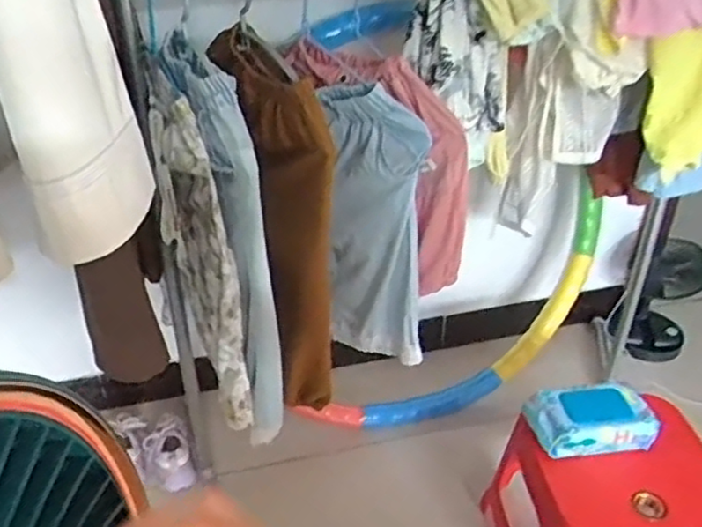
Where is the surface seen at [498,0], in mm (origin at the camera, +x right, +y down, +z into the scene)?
(183, -328, 827)

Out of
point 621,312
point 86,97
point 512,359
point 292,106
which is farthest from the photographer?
point 621,312

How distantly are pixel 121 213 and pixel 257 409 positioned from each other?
38.6 centimetres

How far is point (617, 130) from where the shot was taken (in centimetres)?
104.4

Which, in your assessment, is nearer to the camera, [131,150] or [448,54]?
[131,150]

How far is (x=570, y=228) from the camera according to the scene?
134.6 cm

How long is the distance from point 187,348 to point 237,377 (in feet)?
0.923

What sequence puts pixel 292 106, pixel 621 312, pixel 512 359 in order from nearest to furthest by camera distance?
pixel 292 106 → pixel 512 359 → pixel 621 312

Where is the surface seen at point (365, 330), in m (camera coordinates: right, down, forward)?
(0.021, 0.104, 1.022)

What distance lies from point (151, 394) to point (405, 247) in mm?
776

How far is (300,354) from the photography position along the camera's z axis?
39.79 inches

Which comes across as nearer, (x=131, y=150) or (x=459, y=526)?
(x=131, y=150)

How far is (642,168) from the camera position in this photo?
101.0 cm

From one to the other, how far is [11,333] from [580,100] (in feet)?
3.860

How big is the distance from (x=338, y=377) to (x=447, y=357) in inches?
10.22

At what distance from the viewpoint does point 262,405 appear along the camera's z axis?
920mm

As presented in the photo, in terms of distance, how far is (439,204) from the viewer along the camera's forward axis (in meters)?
0.888

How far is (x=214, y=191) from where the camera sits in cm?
73.3

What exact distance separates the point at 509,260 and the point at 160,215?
0.831 m

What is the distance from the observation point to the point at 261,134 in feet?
2.718

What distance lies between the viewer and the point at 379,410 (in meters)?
1.376

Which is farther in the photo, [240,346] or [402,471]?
[402,471]

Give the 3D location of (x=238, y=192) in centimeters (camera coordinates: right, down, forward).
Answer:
(-13.2, -8.3, 75.6)
